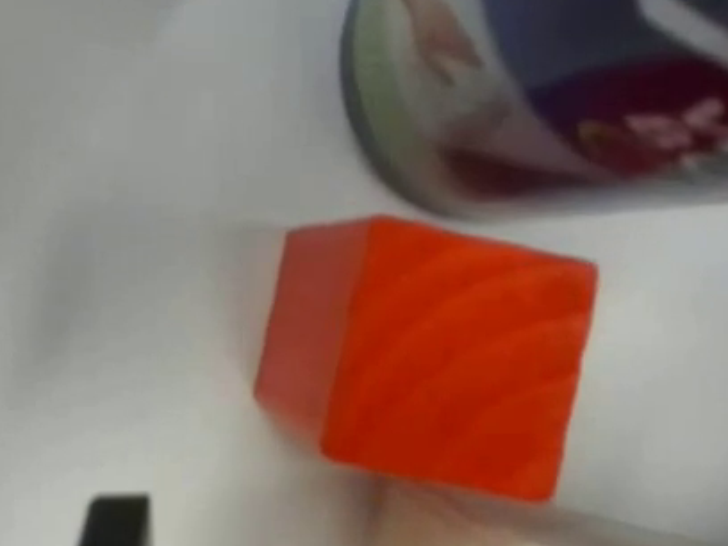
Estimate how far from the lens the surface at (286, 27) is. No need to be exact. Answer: 21 centimetres
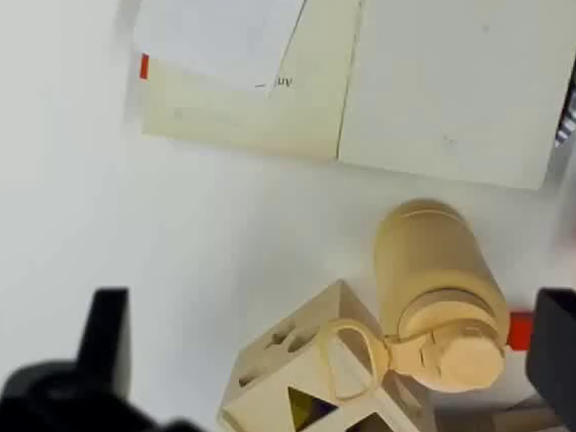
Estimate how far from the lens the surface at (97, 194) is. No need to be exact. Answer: 75 centimetres
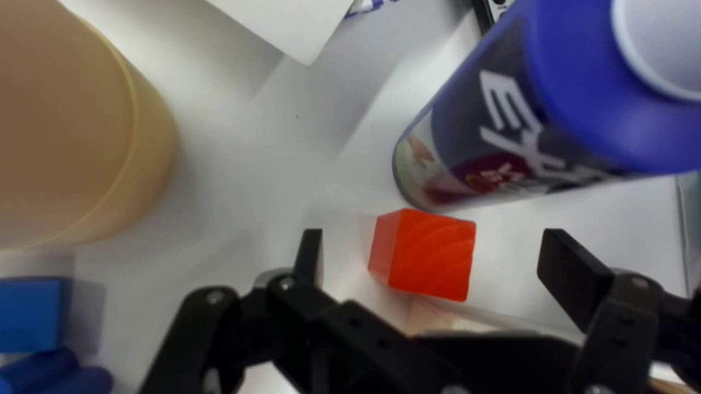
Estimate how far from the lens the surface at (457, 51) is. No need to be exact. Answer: 22 centimetres
